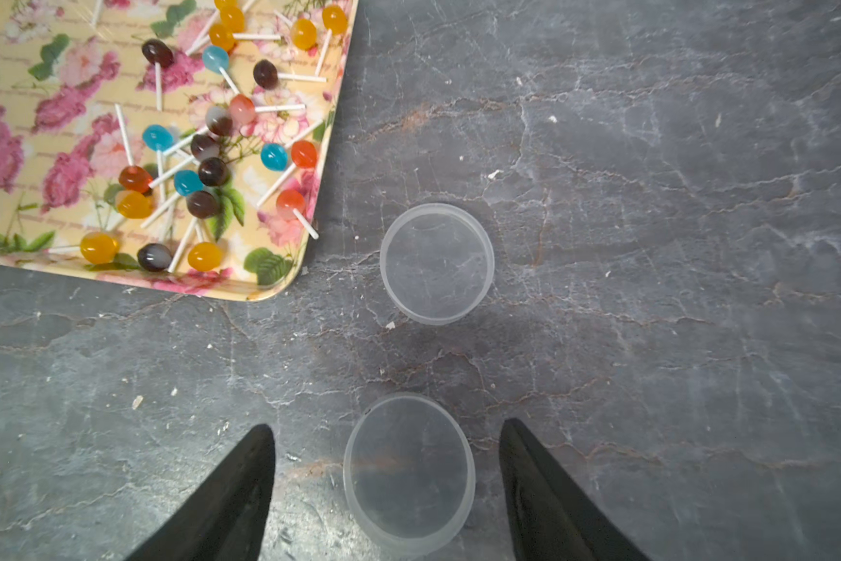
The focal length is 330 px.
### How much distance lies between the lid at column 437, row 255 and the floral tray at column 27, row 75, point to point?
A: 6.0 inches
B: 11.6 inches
B

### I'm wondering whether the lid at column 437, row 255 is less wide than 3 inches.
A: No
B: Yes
B

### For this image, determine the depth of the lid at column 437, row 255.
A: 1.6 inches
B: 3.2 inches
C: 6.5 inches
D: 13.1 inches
C

